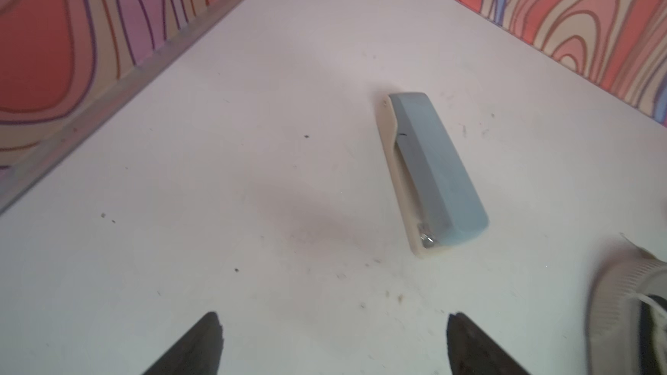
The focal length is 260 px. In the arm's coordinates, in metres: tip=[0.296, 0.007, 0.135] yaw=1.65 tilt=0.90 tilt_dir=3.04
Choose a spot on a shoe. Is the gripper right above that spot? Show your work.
Shoe: pixel (624, 353)
Spot straight below the gripper: (296, 314)
Error right in the image ≈ 0.270 m
Error up in the image ≈ -0.030 m
Image right, in the arm's axes = (cos(yaw), sin(yaw)) = (cos(1.65), sin(1.65)) = (-0.079, 0.997)
Image up, in the arm's axes = (-sin(yaw), cos(yaw)) = (-0.997, -0.079)
Move = error right × image right + error up × image up = 0.270 × (-0.079, 0.997) + (-0.030) × (-0.997, -0.079) = (0.009, 0.272) m
Goal = tip + move = (0.296, 0.007) + (0.009, 0.272) = (0.305, 0.279) m
Distance to move = √(0.009² + 0.272²) = 0.272 m
Lined up (within 0.02 m)? 0.272 ≥ 0.02, so no
